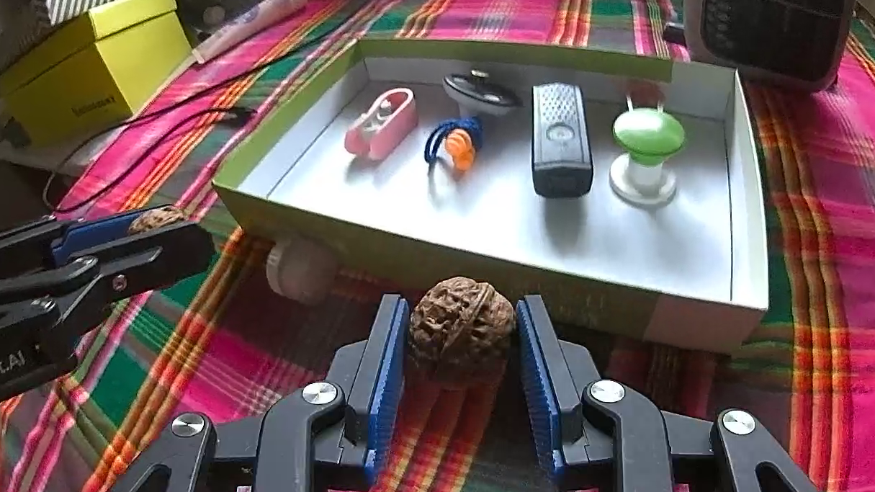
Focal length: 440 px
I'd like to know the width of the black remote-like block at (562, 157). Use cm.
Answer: 2.6cm.
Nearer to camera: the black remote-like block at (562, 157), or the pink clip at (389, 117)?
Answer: The black remote-like block.
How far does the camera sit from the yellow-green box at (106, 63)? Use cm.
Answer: 33.4cm.
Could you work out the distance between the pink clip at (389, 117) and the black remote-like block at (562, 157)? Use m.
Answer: 0.099m.
